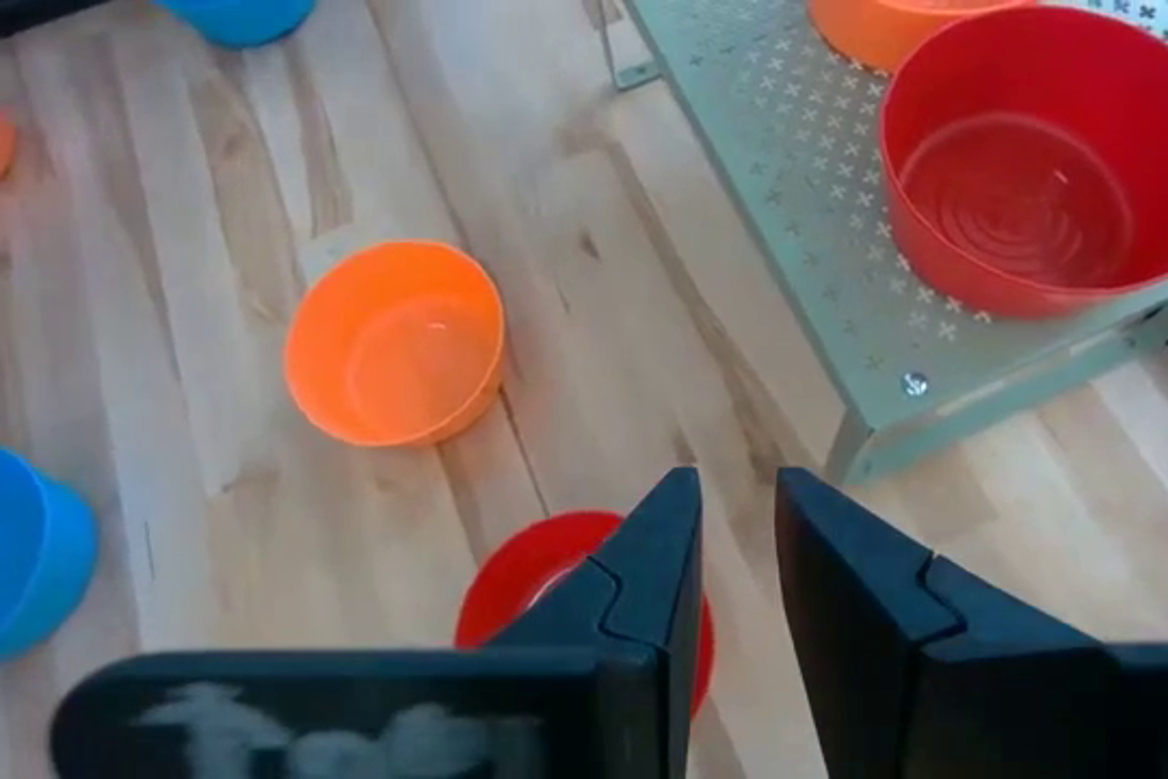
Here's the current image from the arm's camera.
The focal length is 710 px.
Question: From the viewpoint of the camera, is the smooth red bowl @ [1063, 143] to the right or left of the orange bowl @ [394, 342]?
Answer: Right

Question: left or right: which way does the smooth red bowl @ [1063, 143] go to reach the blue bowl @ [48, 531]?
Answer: Left

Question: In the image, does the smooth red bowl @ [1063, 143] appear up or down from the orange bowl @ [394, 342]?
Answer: Up

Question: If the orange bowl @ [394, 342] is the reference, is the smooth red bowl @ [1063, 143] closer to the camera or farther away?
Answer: Closer

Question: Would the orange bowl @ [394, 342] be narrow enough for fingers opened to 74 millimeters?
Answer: No

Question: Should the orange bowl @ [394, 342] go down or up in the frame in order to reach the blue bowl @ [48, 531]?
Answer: Down

